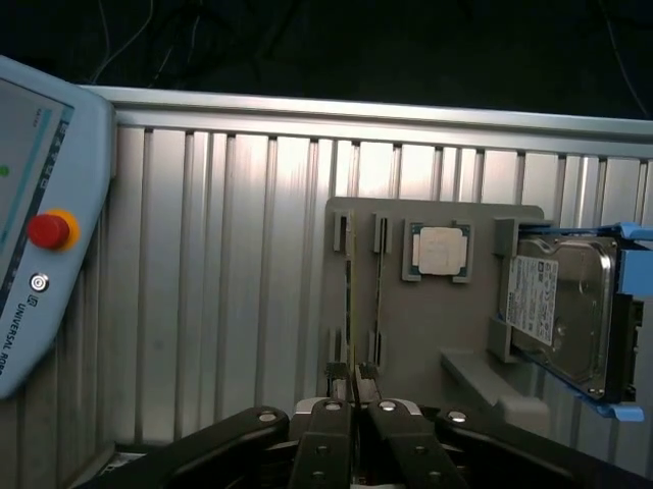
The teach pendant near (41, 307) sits 13.9 inches from the camera.
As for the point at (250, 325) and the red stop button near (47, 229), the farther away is the point at (250, 325).
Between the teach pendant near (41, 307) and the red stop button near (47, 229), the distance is 2.9 inches.
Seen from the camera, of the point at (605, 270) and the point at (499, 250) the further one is the point at (499, 250).
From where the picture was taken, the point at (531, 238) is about 13.0 inches away.
